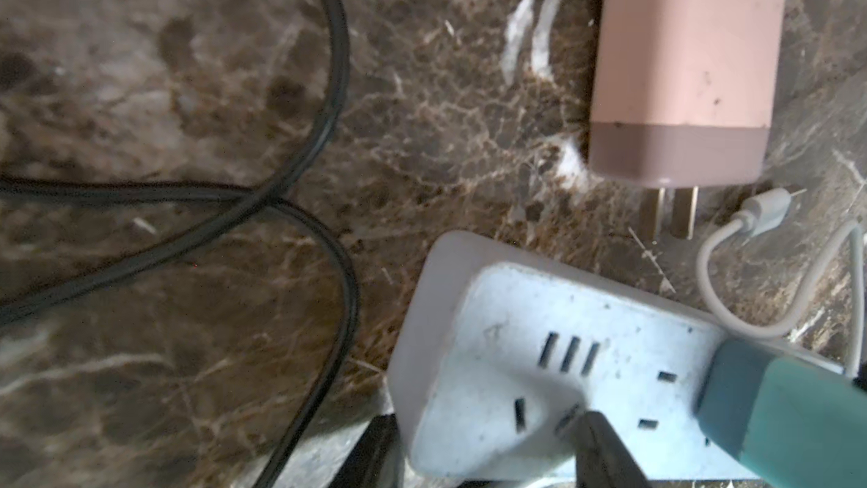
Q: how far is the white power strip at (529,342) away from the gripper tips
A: 2.8 centimetres
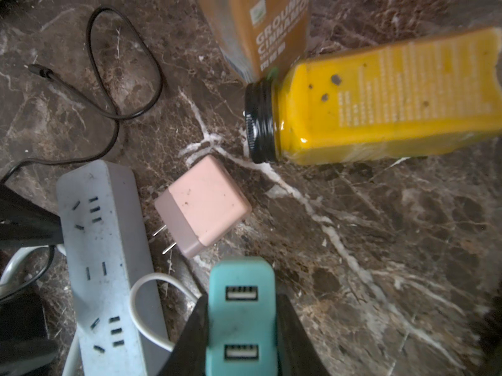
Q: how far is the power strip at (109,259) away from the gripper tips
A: 9.1 centimetres
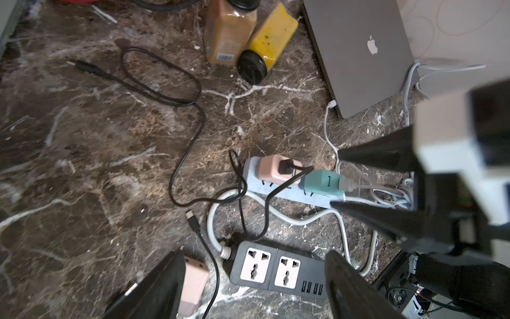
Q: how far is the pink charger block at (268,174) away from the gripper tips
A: 11.0 centimetres
